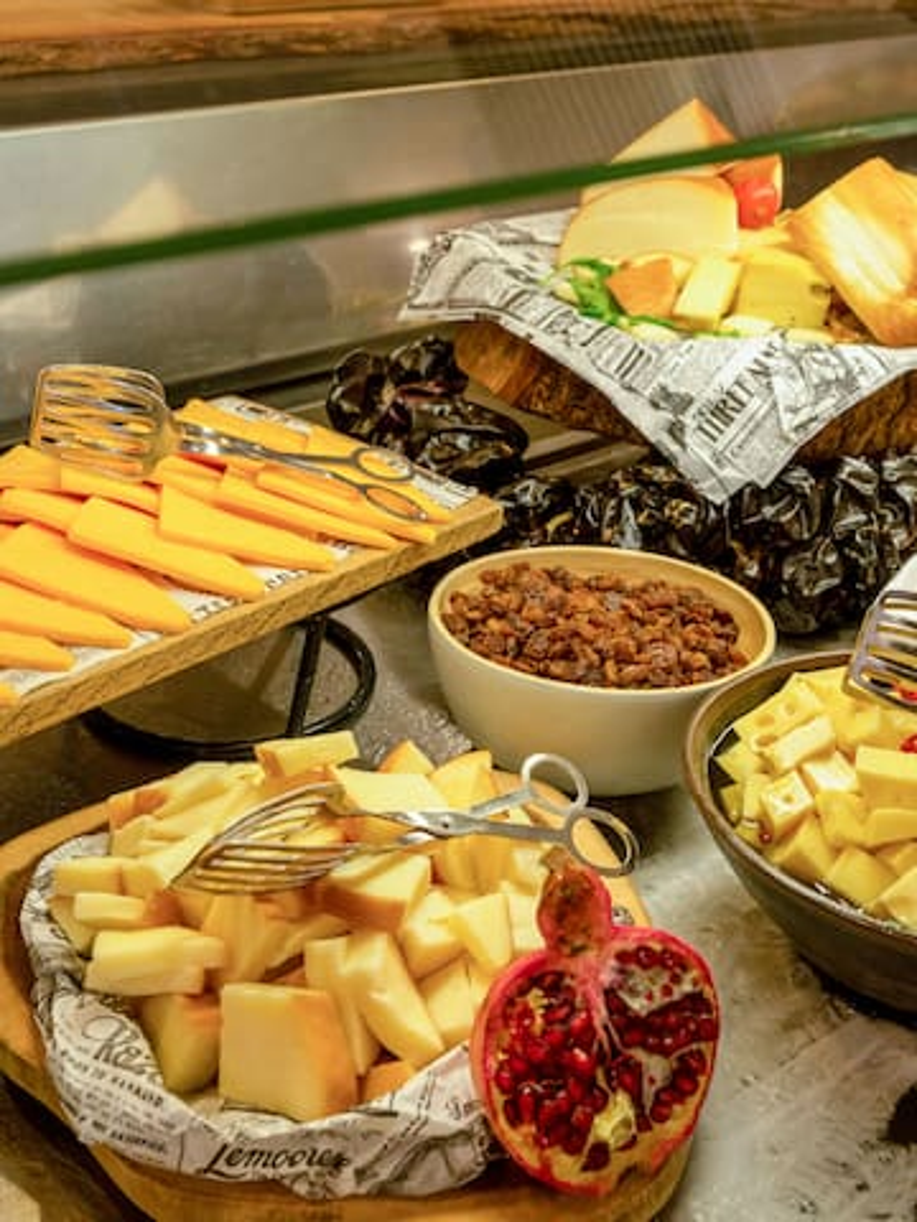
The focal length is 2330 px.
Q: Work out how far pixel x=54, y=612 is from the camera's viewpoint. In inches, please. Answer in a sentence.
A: The estimated depth of pixel x=54, y=612 from the camera is 38.4 in.
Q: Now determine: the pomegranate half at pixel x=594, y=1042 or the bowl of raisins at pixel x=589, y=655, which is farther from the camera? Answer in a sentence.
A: Between the bowl of raisins at pixel x=589, y=655 and the pomegranate half at pixel x=594, y=1042, the one that lies farther from the camera is the bowl of raisins.
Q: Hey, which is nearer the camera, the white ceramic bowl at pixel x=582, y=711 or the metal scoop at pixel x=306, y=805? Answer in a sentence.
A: When the white ceramic bowl at pixel x=582, y=711 and the metal scoop at pixel x=306, y=805 are compared by distance to the camera, the closer is the metal scoop.
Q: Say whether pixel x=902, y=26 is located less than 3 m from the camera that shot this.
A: yes
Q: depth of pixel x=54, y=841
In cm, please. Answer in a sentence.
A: Pixel x=54, y=841 lies at roughly 96.5 cm from the camera.
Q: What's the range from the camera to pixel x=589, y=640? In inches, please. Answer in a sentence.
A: Pixel x=589, y=640 sits 43.1 in from the camera.
